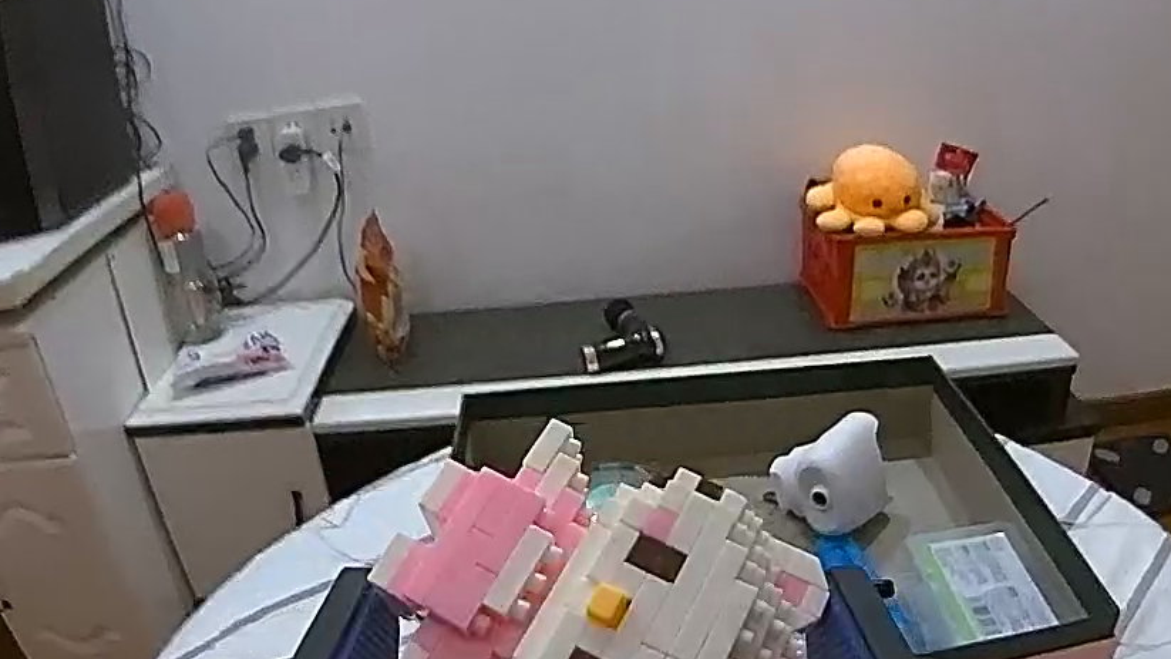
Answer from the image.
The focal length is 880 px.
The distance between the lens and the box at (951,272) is 135.3 cm.
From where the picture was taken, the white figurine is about 41.9 cm away.
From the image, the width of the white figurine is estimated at 5.4 cm.
